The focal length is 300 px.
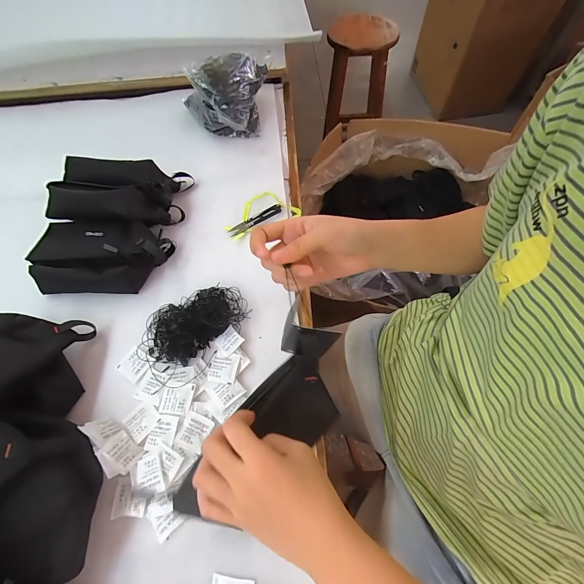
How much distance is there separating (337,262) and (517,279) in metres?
0.15

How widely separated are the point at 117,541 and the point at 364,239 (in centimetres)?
42.2

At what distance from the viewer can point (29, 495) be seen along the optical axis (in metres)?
0.29

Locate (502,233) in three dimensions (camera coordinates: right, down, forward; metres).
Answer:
(0.222, -0.062, 0.312)

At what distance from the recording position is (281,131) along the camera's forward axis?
2.142ft

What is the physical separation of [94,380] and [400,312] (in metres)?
0.47

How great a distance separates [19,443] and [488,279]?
1.602 feet

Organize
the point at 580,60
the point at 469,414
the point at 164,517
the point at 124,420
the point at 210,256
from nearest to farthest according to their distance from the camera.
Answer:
the point at 580,60
the point at 469,414
the point at 164,517
the point at 124,420
the point at 210,256

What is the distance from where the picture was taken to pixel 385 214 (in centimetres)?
114.0

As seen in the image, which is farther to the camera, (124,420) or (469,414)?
(124,420)

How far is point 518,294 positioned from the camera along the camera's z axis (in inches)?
9.36

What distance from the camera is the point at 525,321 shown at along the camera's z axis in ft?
0.78

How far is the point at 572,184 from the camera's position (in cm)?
19.7

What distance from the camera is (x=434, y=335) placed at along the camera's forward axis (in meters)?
0.37

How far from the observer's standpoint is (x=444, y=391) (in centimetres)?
32.8

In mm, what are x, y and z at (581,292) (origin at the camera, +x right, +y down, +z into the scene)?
(195, 0, 200)

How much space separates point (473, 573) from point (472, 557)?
0.050 ft

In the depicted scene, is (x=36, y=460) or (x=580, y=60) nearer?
(x=580, y=60)

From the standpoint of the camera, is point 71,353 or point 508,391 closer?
point 508,391

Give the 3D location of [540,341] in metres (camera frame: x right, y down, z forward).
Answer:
(0.190, 0.038, 0.228)

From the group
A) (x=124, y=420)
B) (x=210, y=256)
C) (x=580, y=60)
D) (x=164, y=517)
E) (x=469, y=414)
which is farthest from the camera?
(x=210, y=256)

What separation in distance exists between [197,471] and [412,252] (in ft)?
0.96

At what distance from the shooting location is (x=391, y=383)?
0.41 metres
